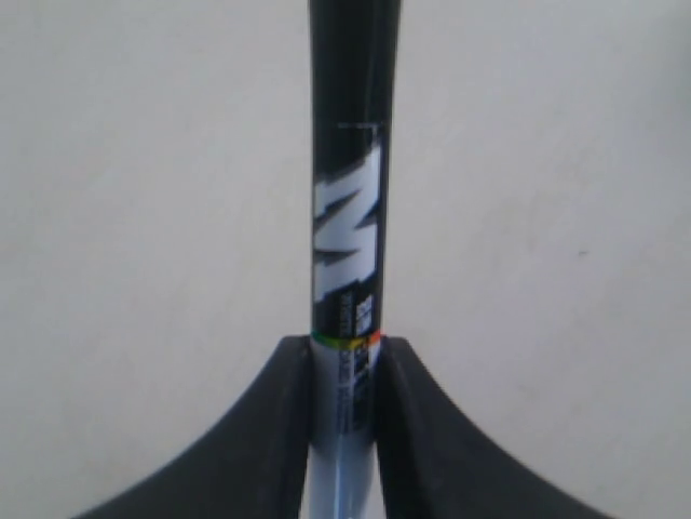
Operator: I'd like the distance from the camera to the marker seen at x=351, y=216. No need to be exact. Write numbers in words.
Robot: Nine centimetres.
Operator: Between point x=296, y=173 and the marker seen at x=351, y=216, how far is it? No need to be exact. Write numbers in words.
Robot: Fourteen centimetres.
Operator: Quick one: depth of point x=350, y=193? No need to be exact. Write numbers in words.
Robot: Eight centimetres.
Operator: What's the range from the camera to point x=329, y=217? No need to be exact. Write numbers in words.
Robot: Nine centimetres.
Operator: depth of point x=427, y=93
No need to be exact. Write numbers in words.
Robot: Twenty-two centimetres.
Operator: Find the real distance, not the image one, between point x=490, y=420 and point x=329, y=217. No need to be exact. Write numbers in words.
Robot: Sixteen centimetres.
